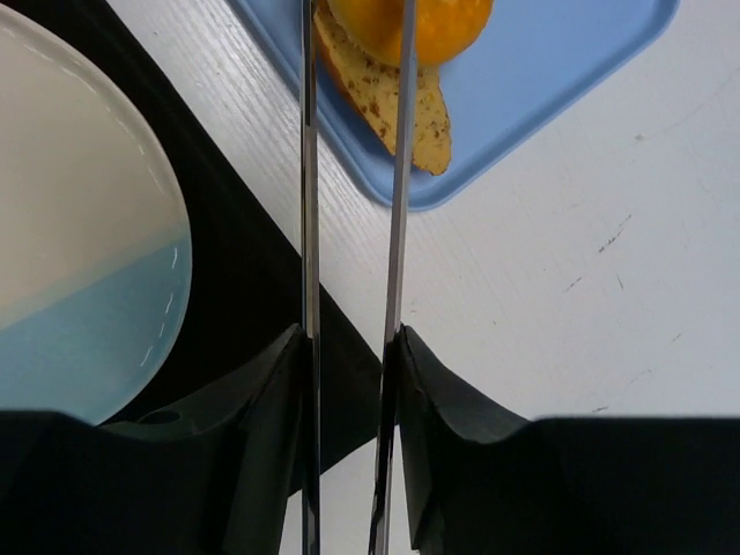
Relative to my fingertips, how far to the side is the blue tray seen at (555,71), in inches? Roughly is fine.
right 4 in
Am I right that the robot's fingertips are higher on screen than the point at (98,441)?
yes
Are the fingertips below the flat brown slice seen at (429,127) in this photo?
yes
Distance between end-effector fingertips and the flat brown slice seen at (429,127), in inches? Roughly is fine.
5 in
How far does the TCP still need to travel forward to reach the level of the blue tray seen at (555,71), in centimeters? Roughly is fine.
18 cm
